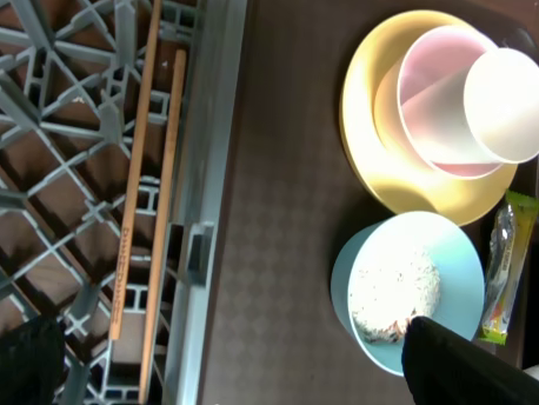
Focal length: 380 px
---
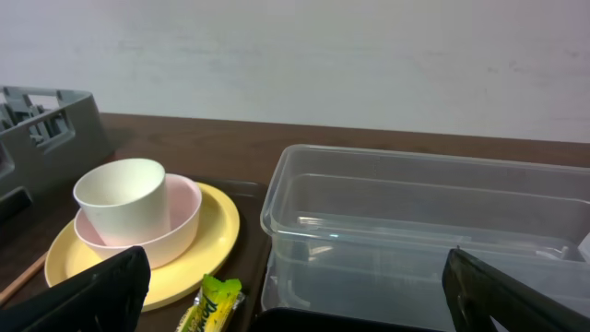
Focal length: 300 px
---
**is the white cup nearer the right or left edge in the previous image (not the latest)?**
right

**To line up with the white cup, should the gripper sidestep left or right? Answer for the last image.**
left

